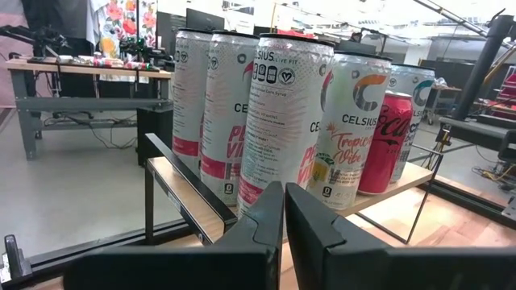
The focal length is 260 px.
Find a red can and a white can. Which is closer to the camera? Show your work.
Red can: at (393, 124), depth ≈ 27.9 cm
White can: at (413, 77), depth ≈ 31.2 cm
Compare the depths: 27.9 < 31.2
Closer: red can
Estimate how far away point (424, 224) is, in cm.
55.0
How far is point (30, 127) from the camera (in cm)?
222.0
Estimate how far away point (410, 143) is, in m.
0.351
